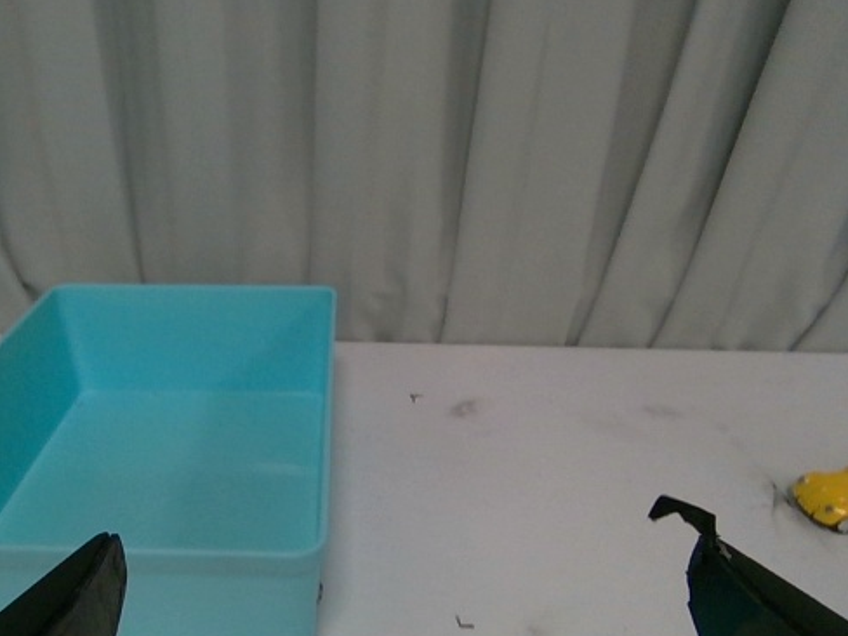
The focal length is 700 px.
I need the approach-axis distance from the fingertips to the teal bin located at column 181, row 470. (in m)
Around 0.350 m forward.
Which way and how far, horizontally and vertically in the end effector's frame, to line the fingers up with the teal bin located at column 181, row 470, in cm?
Move 12.1 cm left and 24.6 cm down.
